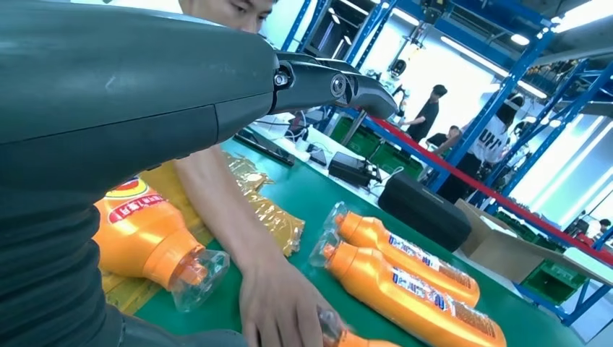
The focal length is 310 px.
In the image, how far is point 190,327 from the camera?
0.280 m

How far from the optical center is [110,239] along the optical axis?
0.270 m

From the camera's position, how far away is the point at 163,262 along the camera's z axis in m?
0.271

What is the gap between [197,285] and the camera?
0.899ft
